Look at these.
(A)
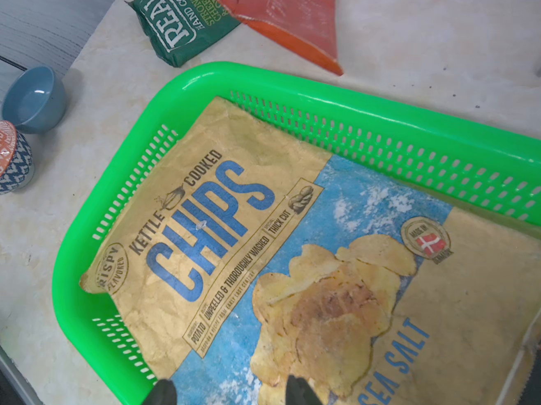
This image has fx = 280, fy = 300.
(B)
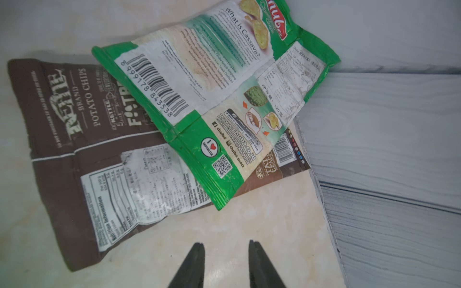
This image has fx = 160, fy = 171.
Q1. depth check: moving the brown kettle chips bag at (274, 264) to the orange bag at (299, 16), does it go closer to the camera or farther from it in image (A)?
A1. Farther

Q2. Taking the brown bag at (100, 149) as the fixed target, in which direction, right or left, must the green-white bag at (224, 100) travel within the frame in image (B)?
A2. Left

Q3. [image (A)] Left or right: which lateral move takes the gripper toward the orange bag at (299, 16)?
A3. Right

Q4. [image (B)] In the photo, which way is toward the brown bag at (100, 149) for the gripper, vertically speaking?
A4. Up

